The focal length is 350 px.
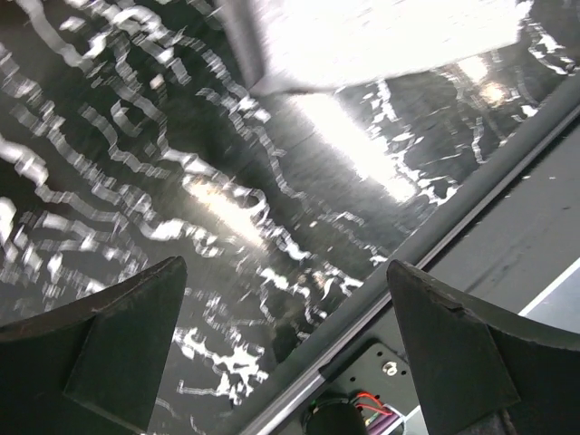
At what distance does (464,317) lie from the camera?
0.283 feet

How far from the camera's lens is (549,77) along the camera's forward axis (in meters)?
0.315

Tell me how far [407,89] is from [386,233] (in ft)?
0.428

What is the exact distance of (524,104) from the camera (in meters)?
0.319

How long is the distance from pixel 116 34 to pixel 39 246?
18.6 cm

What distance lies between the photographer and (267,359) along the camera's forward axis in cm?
36.3

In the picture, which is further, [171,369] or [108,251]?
[171,369]

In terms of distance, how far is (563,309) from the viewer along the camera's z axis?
1.287 ft

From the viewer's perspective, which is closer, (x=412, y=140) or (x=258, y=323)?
(x=412, y=140)

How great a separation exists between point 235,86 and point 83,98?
0.383 feet

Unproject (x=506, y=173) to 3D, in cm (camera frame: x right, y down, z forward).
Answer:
(20.7, -4.6, 33.7)

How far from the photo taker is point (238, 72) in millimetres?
279

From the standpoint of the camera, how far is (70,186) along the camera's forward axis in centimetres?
28.8

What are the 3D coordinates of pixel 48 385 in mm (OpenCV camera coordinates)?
(-45, 31, 65)

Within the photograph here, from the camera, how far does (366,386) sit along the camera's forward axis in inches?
15.26

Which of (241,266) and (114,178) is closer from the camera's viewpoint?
(114,178)

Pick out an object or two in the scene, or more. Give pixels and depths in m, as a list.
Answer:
- grey shirt (381, 41): 0.274 m

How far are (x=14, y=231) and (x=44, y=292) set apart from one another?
5.9 centimetres
